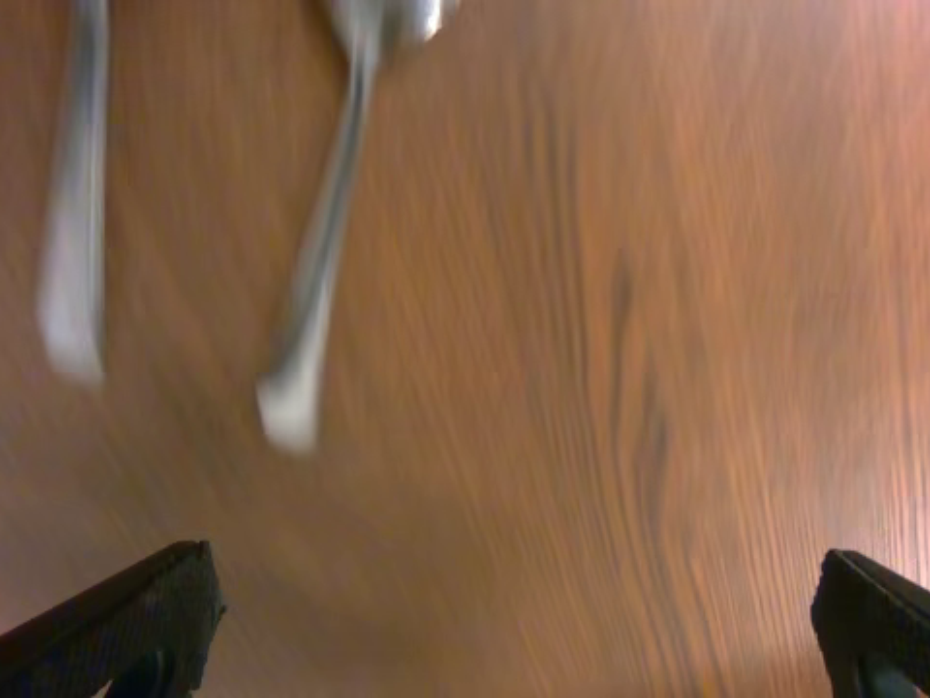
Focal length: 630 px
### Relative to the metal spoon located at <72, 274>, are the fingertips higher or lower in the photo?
lower

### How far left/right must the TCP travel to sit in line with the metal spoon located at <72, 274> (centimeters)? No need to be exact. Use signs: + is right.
-14

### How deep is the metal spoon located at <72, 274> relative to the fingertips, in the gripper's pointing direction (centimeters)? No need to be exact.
11

